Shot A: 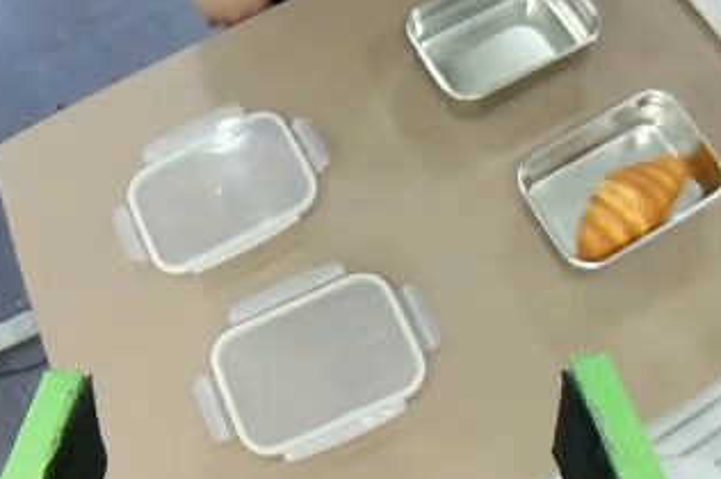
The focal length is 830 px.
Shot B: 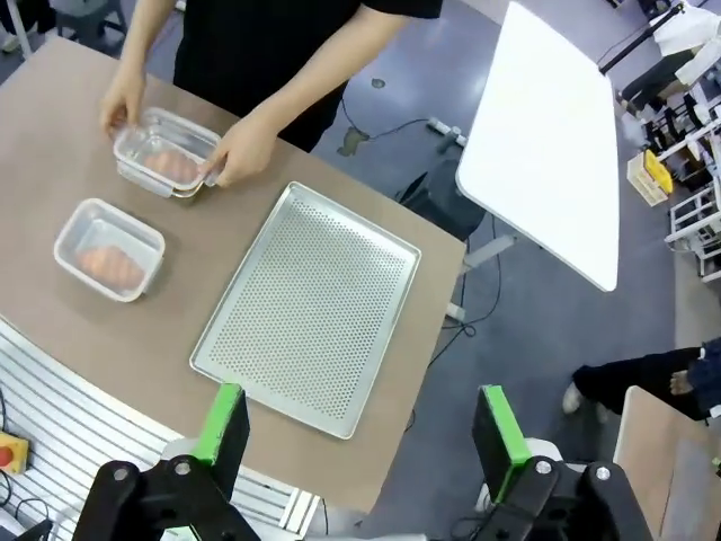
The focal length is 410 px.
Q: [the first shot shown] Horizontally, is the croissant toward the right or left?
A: Right.
